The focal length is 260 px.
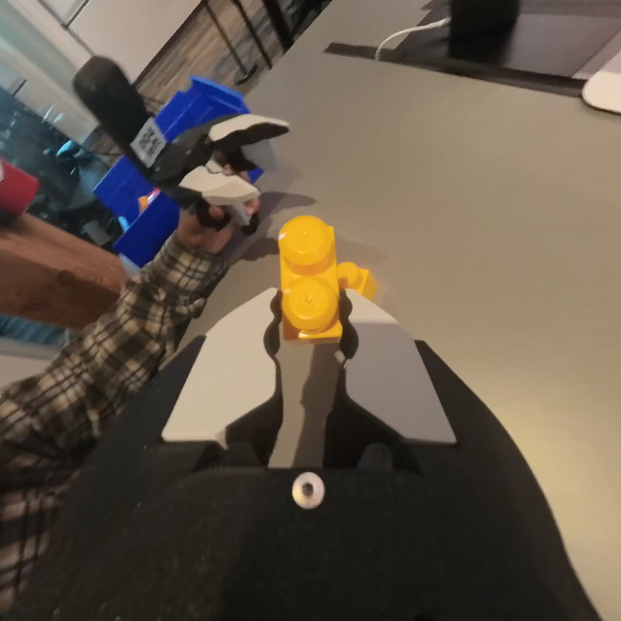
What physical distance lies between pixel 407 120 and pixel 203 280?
353mm

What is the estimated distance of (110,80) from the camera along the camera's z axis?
0.22 m

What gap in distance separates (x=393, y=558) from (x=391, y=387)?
3.9 cm

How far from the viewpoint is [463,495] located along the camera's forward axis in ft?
0.17

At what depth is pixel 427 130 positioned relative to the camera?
33.0cm

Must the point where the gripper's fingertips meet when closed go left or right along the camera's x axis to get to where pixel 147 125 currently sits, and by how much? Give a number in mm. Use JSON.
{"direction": "left", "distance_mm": 166}

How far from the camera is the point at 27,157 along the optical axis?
1923 millimetres

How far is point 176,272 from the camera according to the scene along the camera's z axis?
0.34 m

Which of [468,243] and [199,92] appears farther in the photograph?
[199,92]

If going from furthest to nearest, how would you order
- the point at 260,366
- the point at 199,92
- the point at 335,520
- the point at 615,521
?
the point at 199,92
the point at 615,521
the point at 260,366
the point at 335,520

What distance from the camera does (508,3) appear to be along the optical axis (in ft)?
1.01

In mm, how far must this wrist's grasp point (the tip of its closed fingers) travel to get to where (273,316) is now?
43

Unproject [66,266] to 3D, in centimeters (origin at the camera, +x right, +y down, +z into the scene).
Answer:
(-56.2, -10.0, 60.0)

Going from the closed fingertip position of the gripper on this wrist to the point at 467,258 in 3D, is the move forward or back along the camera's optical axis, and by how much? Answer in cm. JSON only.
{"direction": "forward", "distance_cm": 11.4}

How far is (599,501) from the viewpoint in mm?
171

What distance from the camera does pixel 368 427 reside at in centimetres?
6.7

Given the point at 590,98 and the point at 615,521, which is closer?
the point at 615,521

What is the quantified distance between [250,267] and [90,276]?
1.684 feet

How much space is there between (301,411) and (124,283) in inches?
27.05

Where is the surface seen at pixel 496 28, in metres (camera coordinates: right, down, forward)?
(0.238, -0.360, 0.333)

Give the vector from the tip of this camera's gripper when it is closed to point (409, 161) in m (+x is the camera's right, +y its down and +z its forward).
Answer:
(0.124, -0.177, 0.182)

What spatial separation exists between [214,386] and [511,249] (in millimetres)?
285

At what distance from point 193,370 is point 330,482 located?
0.05 metres

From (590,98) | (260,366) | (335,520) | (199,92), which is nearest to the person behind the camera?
(335,520)

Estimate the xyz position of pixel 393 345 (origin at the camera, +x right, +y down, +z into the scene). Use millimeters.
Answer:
(29, 12, 91)

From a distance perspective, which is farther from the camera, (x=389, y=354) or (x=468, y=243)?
(x=468, y=243)

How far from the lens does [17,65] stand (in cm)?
285.5
